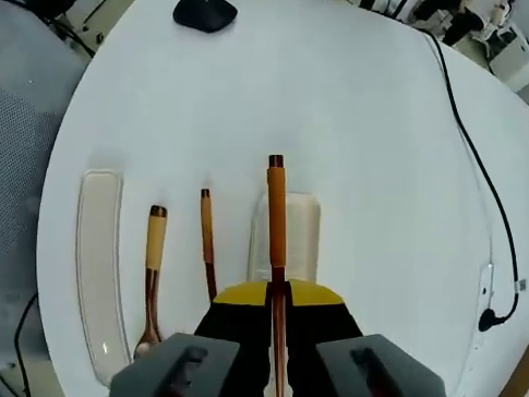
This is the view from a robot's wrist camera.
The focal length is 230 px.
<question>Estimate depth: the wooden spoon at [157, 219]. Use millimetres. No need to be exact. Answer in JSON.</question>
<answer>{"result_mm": 182}</answer>
